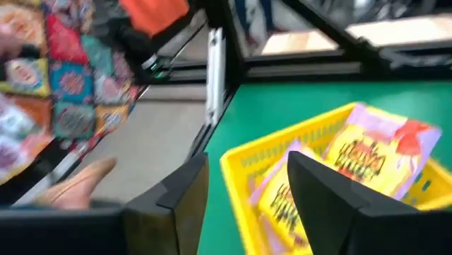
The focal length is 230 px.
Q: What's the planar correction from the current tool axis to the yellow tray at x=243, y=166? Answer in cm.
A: 0.8 to the right, 6.5 down
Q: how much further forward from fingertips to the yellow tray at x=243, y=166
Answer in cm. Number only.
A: 11.1
